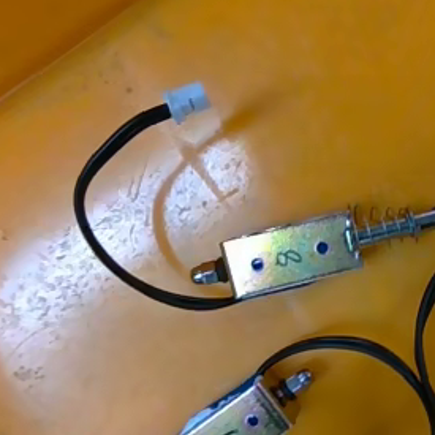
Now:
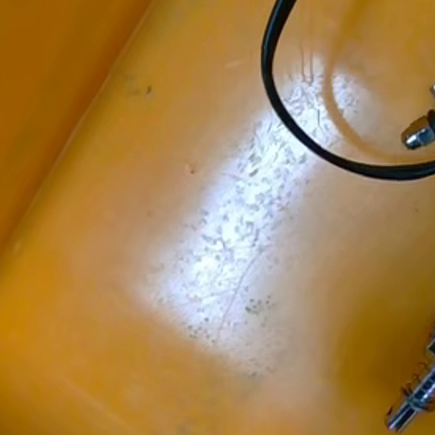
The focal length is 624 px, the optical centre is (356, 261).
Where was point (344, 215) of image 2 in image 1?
[128, 318]
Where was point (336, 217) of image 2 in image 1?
[121, 317]
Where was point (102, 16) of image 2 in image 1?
out of view
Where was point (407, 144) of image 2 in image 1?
[193, 279]
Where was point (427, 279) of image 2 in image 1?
[185, 392]
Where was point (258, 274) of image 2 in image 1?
[36, 345]
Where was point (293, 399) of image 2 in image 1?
out of view
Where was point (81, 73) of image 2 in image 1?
out of view
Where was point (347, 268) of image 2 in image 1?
[118, 363]
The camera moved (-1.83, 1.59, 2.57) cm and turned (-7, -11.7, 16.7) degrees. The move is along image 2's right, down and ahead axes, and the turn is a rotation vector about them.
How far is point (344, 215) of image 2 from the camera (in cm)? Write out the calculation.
Same point in image 1: (128, 318)
Lens distortion: small
Without the rotation = (128, 318) rotated by (7, 11.7, -16.7) degrees = (277, 283)
Parallax in y = 283 − 215 = 68 px
Pixels from centre = 283 − 261 = 22 px
Depth = (focal length × move down − pixels from centre × move ahead) / parallax = (624 × 1.59 − 22 × 2.57) / 68 = (992.16 − 56.54) / 68 = 935.62 / 68 = 13.8 cm
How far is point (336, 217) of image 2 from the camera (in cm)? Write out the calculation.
Same point in image 1: (121, 317)
Lens distortion: small
Without the rotation = (121, 317) rotated by (7, 11.7, -16.7) degrees = (271, 284)
Parallax in y = 284 − 217 = 67 px
Pixels from centre = 284 − 261 = 23 px
Depth = (focal length × move down − pixels from centre × move ahead) / parallax = (624 × 1.59 − 23 × 2.57) / 67 = (992.16 − 59.11) / 67 = 933.05 / 67 = 13.9 cm
